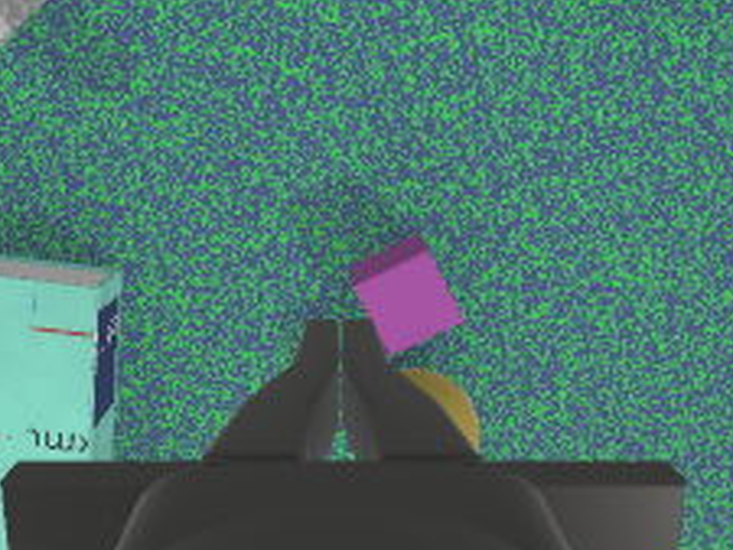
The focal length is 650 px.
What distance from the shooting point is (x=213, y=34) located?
0.213 metres

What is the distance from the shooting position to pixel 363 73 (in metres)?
0.220

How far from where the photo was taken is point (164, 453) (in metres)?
0.258

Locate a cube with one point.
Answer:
(405, 294)

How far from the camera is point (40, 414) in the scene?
22.5cm
